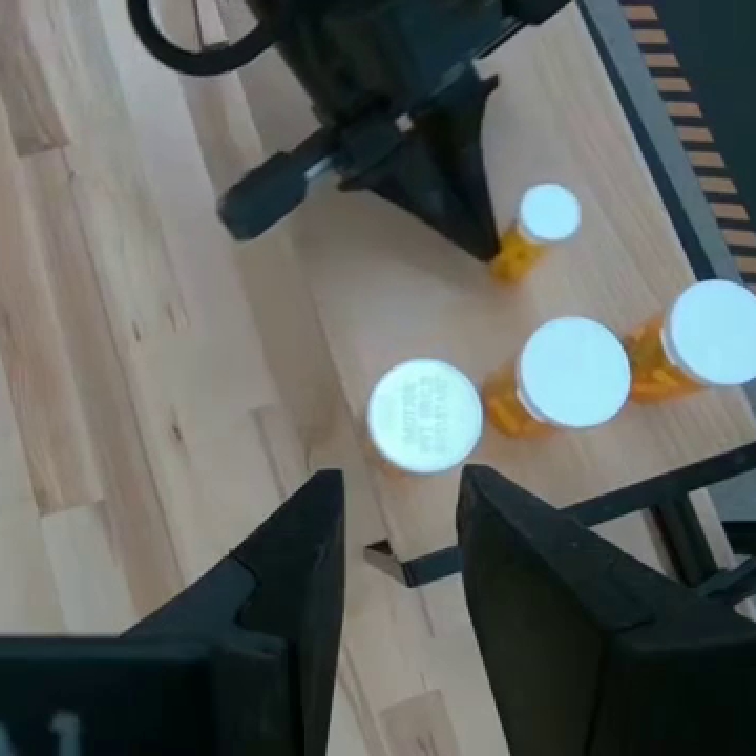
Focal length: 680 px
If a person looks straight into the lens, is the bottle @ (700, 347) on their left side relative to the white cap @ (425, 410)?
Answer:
yes
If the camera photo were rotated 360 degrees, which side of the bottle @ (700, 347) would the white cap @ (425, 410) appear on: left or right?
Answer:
left
